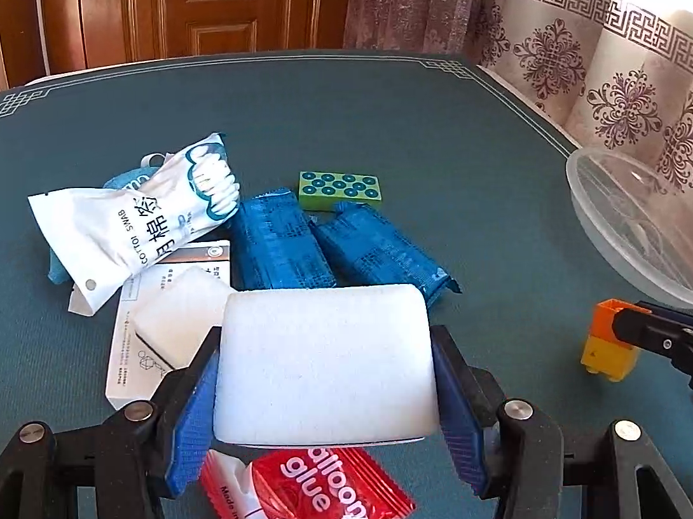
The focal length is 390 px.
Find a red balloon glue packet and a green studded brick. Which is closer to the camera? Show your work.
Red balloon glue packet: at (284, 502), depth ≈ 12.7 cm
Green studded brick: at (320, 190), depth ≈ 28.3 cm
Comparison: 12.7 < 28.3
Closer to the camera: red balloon glue packet
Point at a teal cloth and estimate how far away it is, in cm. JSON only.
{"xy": [393, 118], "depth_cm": 41.3}
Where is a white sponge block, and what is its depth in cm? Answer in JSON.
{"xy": [316, 368], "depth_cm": 9.6}
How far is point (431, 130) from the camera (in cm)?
40.4
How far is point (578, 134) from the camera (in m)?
0.452
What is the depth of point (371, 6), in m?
0.686
